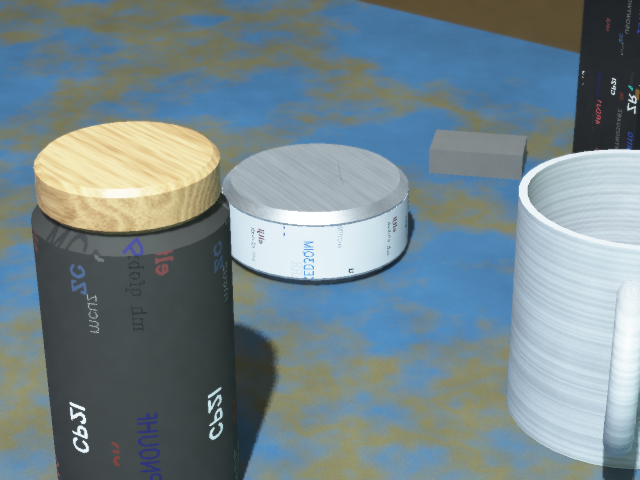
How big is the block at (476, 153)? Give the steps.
Actual size ~ 4.8 cm
Opposite edges: (430, 150), (525, 158)
Size in pixels = sqrt((525 - 430)**2 + (158 - 150)**2) = 95 px
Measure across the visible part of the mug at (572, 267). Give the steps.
Actual size ~ 11.3 cm
Opposite edges: (572, 154), (572, 457)
Size in pixels = 457 - 154 = 303 px
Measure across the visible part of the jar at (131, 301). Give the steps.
Actual size ~ 6.1 cm
Opposite edges: (40, 305), (232, 298)
Size in pixels = sqrt((232 - 40)**2 + (305 - 298)**2) = 192 px
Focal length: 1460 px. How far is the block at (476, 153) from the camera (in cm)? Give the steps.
Distance = focal length * actual size / size in pixels = 1460 * 4.8 / 95 = 73.8 cm
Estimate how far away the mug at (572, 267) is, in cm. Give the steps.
Distance = focal length * actual size / size in pixels = 1460 * 11.3 / 303 = 54.4 cm
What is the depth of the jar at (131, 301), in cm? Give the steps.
Distance = focal length * actual size / size in pixels = 1460 * 6.1 / 192 = 46.4 cm
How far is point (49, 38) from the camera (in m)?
0.95
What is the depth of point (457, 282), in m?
0.65
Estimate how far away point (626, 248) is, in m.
0.48
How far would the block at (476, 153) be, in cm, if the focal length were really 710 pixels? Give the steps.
Distance = focal length * actual size / size in pixels = 710 * 4.8 / 95 = 35.9 cm
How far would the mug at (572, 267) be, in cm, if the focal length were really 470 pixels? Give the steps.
Distance = focal length * actual size / size in pixels = 470 * 11.3 / 303 = 17.5 cm
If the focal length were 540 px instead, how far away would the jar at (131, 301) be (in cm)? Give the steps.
Distance = focal length * actual size / size in pixels = 540 * 6.1 / 192 = 17.2 cm
